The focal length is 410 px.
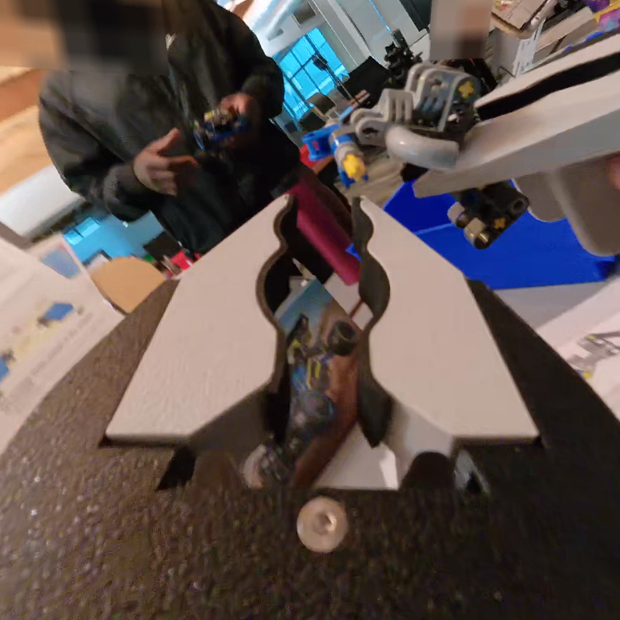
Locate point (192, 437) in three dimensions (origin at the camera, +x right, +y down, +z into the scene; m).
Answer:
(-0.018, 0.019, 0.068)

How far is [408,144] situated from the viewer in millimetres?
104

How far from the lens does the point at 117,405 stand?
0.239 feet

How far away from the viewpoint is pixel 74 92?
2.875ft

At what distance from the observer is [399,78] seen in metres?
3.01

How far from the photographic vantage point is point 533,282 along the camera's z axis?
403 millimetres

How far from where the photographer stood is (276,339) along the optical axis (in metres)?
0.08

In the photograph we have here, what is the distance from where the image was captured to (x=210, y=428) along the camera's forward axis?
0.227ft

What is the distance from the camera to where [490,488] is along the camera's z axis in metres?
0.06

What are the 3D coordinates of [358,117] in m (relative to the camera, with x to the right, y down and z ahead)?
(0.015, -0.062, 0.121)

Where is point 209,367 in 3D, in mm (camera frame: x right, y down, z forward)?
(-18, 10, 78)

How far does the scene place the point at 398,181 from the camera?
143.25 inches

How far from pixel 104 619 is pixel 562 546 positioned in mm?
52
